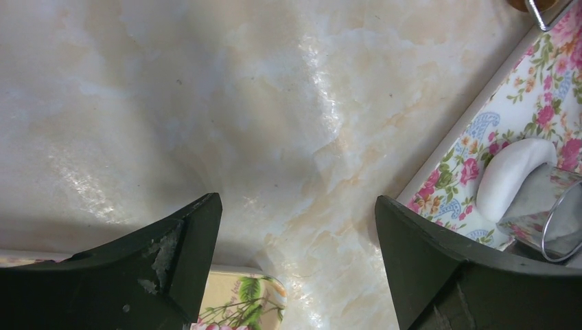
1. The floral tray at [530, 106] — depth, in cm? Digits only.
21.6
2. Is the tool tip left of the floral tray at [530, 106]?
yes
